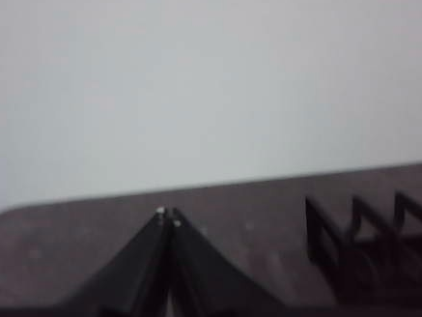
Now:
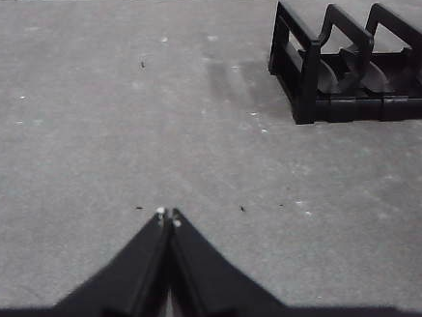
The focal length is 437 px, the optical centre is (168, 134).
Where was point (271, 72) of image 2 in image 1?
[311, 262]
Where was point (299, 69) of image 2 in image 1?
[336, 261]
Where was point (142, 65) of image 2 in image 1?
hidden
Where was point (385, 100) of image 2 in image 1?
out of view
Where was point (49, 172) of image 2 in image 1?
out of view
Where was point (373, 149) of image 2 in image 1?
out of view
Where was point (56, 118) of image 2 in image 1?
out of view
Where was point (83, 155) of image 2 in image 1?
out of view
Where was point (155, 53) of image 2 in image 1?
hidden
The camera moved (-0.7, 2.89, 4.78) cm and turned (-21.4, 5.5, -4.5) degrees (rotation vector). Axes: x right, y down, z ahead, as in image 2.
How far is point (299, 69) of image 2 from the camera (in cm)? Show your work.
Same point in image 1: (336, 261)
Lens distortion: small
Without the rotation = (336, 261) rotated by (21.4, -5.5, 4.5) degrees = (280, 103)
Shift in y = 103 - 69 = 34 px
Pixels from centre = 103 - 134 = -31 px
Depth = (focal length · move down - pixels from centre · move ahead) / shift = (437 · 2.89 - (-31) · 4.78) / 34 = (1262.93 - (-148.18)) / 34 = 1411.11 / 34 = 41.5 cm
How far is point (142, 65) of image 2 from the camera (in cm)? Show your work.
Same point in image 1: hidden, so can't triangulate
Depth by eye ≈ 51.7 cm
